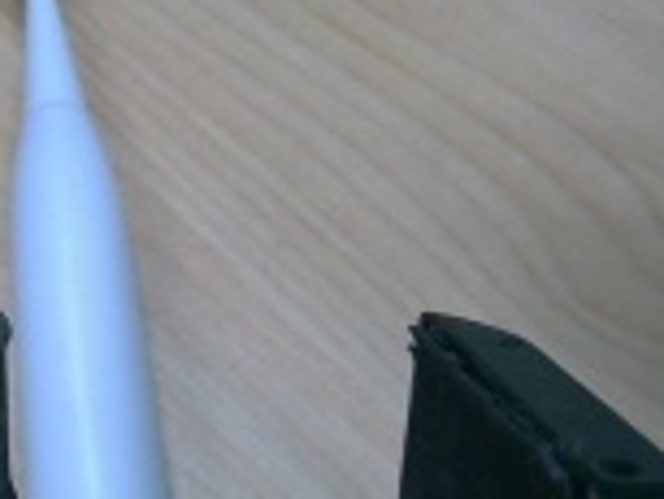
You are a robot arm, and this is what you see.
Say the depth of the spot at pixel (305, 136).
A. 0.358 m
B. 0.564 m
C. 0.227 m
D. 0.144 m
Answer: C. 0.227 m
Looking at this photo, is the spot at pixel (145, 236) farther from the camera than the spot at pixel (214, 84)?
A. No
B. Yes
Answer: A. No
Please tell me the depth of the spot at pixel (531, 75) as seen from the camera.
A. 0.411 m
B. 0.245 m
C. 0.690 m
D. 1.158 m
Answer: B. 0.245 m
Which is nearest the camera out of the spot at pixel (136, 353) and the spot at pixel (362, 301)?
A. the spot at pixel (362, 301)
B. the spot at pixel (136, 353)
Answer: B. the spot at pixel (136, 353)
Roughly how far is the spot at pixel (362, 301) from the spot at pixel (531, 75) in the actual scene?
A. 0.041 m
B. 0.011 m
C. 0.080 m
D. 0.021 m
Answer: C. 0.080 m
